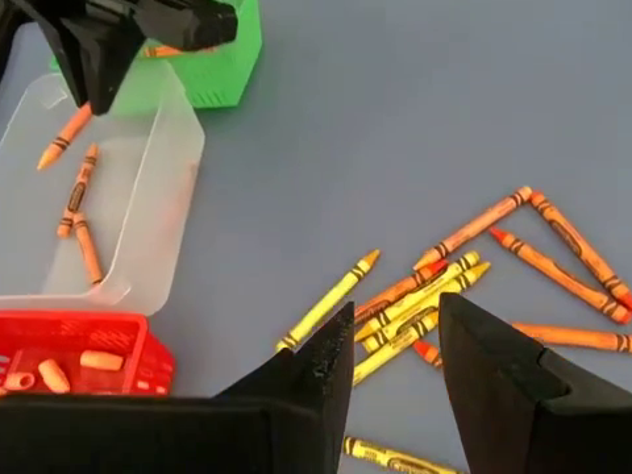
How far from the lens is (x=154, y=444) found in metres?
0.036

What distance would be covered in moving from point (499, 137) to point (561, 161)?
0.148ft

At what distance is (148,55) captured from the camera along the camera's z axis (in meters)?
0.336

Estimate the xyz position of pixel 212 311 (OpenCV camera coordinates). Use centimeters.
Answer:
(-6.9, 5.0, 29.3)

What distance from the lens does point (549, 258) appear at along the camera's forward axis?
0.250 m

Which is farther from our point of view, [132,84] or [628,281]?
[132,84]

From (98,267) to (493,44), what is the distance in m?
0.357

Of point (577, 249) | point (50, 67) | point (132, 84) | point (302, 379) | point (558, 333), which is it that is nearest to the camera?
point (302, 379)

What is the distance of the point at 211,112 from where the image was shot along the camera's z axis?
15.00 inches

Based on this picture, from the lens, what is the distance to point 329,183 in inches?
12.47

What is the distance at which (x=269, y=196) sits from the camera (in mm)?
325

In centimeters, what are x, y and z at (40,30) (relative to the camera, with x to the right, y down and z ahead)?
(-31.1, -23.3, 50.5)

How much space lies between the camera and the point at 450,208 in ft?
0.930

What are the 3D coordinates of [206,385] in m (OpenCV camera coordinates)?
(-0.068, 0.093, 0.271)

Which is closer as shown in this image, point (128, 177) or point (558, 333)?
point (558, 333)

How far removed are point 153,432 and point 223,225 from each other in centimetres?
29.4

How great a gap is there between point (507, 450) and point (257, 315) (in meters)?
0.230

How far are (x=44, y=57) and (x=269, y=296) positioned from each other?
15.75 inches

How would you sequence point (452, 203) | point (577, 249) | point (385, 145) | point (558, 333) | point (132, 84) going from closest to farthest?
1. point (558, 333)
2. point (577, 249)
3. point (452, 203)
4. point (385, 145)
5. point (132, 84)

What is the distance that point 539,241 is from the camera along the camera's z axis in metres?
0.258

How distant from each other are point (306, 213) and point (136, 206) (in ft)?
0.363

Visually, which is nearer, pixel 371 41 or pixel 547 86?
pixel 547 86

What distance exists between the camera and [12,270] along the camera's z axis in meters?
0.324
